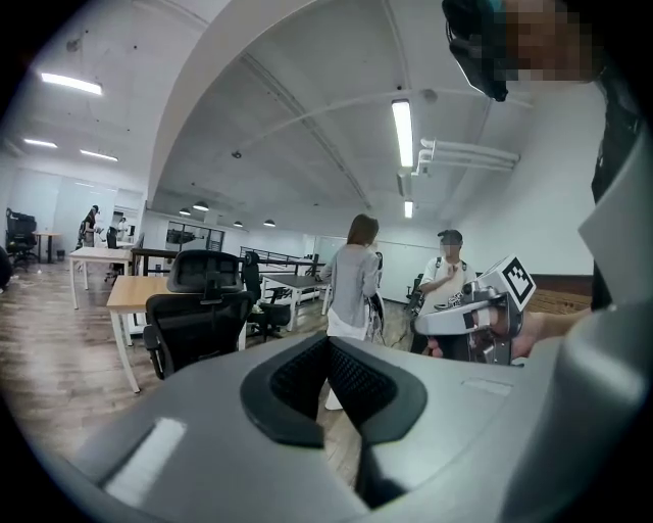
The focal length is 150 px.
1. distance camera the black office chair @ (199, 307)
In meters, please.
Roughly 0.53 m
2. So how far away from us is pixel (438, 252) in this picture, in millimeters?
Roughly 4583 mm
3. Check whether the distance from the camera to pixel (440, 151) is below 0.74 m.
No
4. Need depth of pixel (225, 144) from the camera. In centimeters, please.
Roughly 276 cm
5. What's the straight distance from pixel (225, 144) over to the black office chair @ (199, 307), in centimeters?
Roughly 412 cm
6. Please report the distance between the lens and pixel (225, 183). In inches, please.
Roughly 188 in
